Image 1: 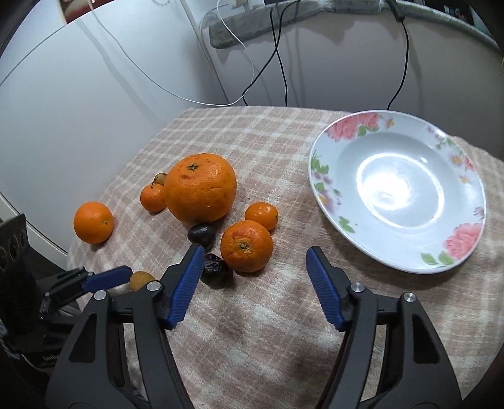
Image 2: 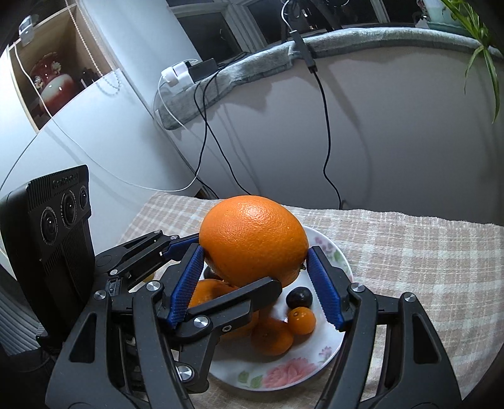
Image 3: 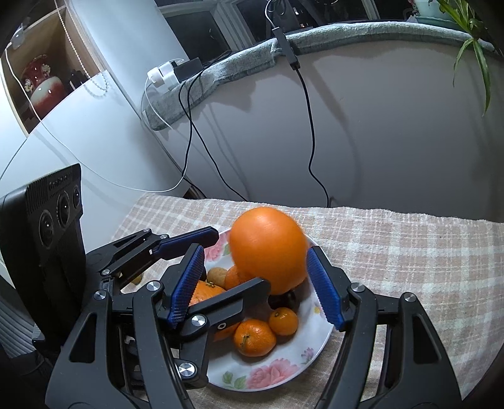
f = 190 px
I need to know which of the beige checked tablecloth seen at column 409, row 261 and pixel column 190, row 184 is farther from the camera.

pixel column 190, row 184

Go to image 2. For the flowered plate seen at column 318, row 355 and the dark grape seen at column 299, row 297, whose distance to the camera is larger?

the dark grape

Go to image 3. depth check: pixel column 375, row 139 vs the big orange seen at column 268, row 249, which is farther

pixel column 375, row 139

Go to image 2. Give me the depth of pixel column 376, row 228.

about 18.7 centimeters

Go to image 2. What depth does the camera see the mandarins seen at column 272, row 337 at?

about 13.0 centimeters

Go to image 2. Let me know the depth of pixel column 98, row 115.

about 36.8 centimeters

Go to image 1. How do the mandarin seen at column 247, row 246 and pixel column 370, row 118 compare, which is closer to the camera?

the mandarin seen at column 247, row 246

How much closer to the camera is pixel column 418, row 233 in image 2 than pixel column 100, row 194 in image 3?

26.2 centimeters

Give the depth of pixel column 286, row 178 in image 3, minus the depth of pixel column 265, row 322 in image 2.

30.2 centimeters

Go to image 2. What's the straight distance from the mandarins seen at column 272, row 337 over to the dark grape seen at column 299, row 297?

about 4.4 centimeters

